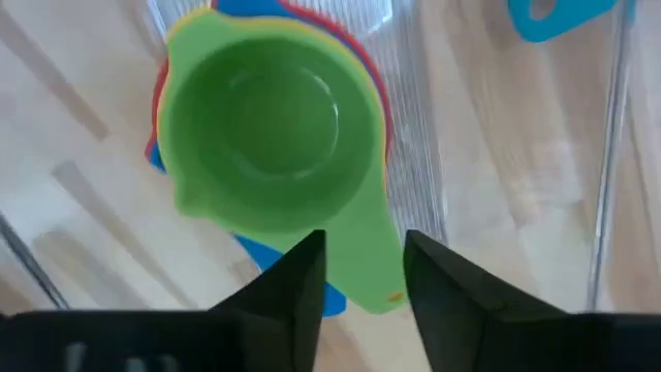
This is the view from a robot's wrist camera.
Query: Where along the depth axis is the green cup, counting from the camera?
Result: 6.3 in
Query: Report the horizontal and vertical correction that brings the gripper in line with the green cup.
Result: 1.6 in to the left; 1.0 in up
